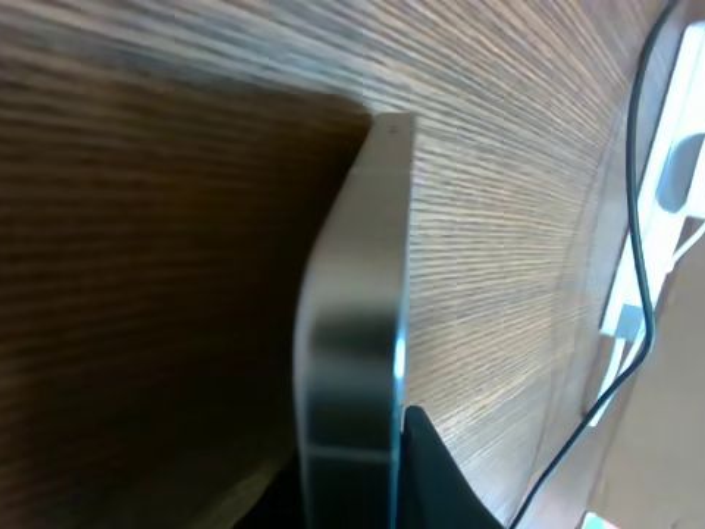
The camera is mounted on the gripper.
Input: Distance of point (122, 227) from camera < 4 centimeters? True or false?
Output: false
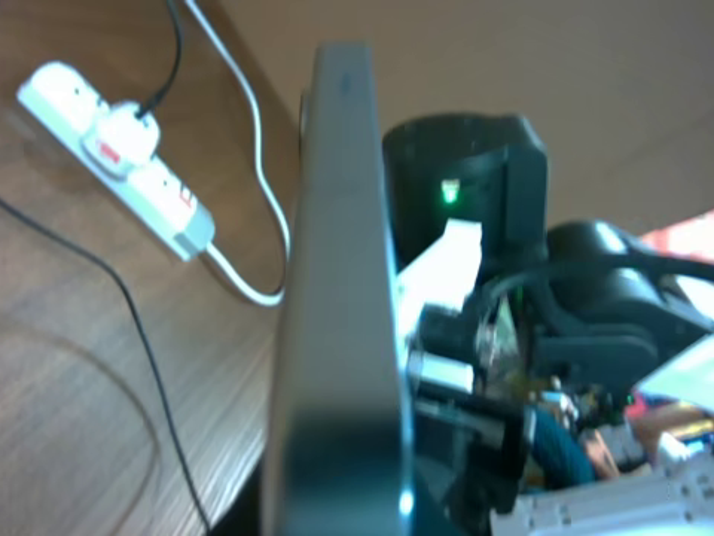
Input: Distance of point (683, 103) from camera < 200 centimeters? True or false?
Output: true
